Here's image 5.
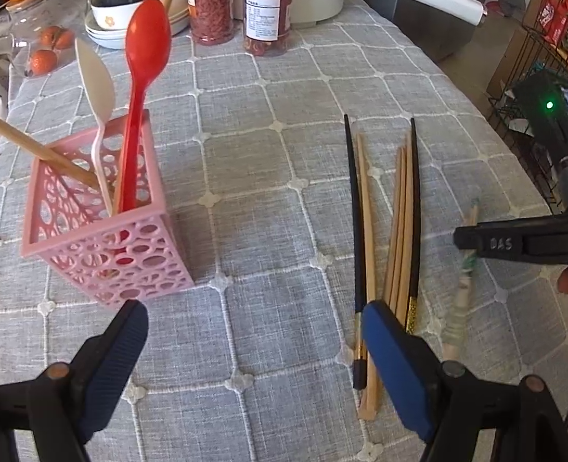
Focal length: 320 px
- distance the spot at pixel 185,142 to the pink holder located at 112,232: 166 mm
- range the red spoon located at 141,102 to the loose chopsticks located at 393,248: 197 mm
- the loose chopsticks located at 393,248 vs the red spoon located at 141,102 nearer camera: the red spoon
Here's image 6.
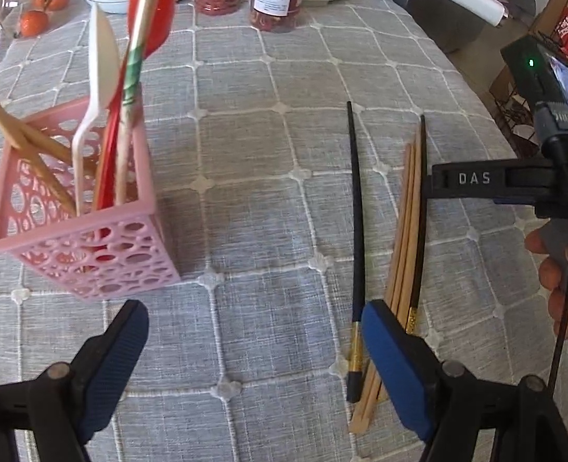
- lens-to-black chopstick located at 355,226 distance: 225 mm
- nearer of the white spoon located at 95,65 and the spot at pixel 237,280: the white spoon located at 95,65
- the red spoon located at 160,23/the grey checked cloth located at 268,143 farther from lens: the grey checked cloth
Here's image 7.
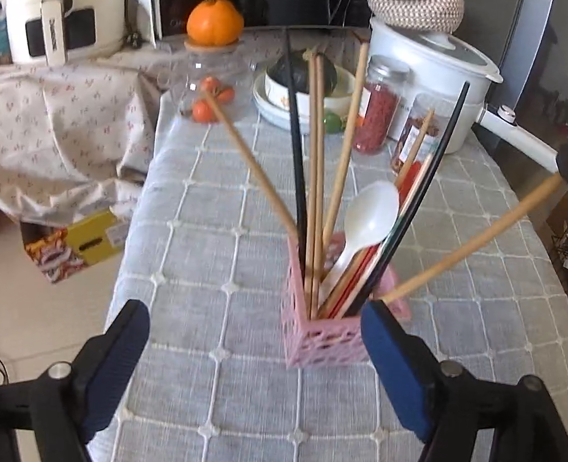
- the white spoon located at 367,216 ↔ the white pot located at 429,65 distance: 305 mm
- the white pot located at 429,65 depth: 371 mm
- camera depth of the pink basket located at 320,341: 215 mm
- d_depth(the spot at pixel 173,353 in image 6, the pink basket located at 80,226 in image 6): 75 mm
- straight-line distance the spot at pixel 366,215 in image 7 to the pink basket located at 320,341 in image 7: 93 mm
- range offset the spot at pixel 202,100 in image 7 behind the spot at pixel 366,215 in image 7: 234 mm
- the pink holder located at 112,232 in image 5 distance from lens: 130 mm
